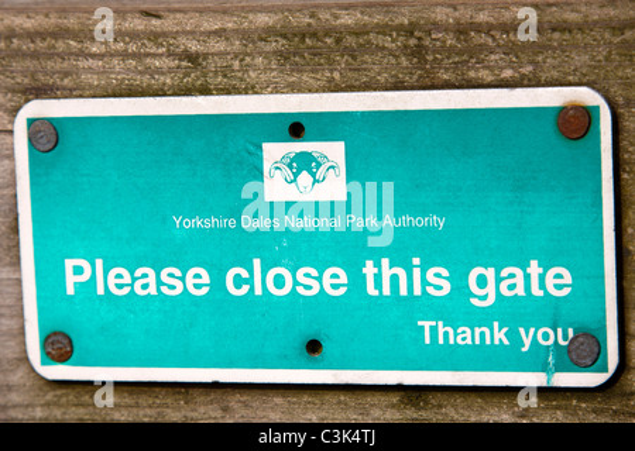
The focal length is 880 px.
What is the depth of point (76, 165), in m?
0.296
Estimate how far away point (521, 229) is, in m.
0.282
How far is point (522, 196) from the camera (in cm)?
28.1
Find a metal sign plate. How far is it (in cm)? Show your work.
Pixel: (319, 240)
Edge pixels: (23, 236), (611, 240)
Apparent span = √((611 - 23)² + (240 - 236)²) = 588 px
Real span ≈ 19.3 cm
Depth = focal length · real span / apparent span = 880 · 19.3 / 588 = 28.9 cm
